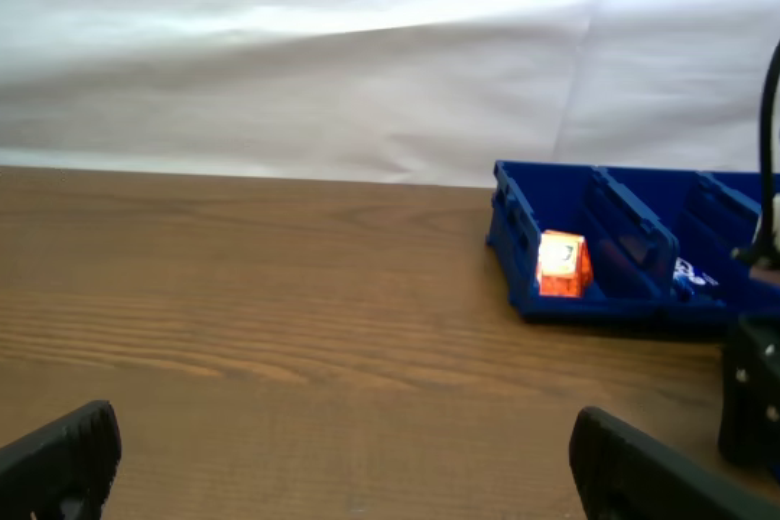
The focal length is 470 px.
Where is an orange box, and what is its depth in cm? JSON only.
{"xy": [565, 267], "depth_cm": 37.2}
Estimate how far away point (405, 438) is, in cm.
28.7
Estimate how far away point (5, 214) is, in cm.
53.3
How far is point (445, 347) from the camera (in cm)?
35.6
